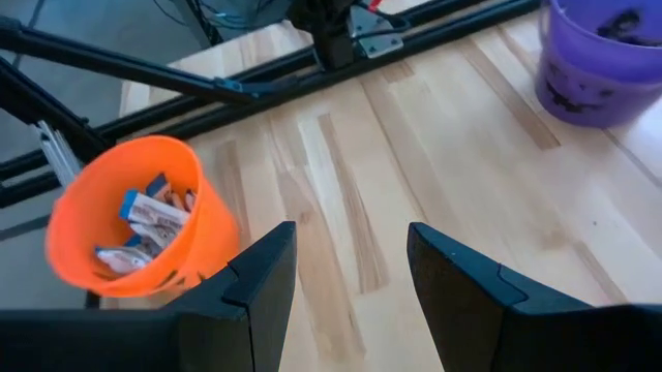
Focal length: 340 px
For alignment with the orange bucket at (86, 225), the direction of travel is left.
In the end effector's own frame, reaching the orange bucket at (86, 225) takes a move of 9.6 inches left, 3.7 inches down and 7.5 inches forward.
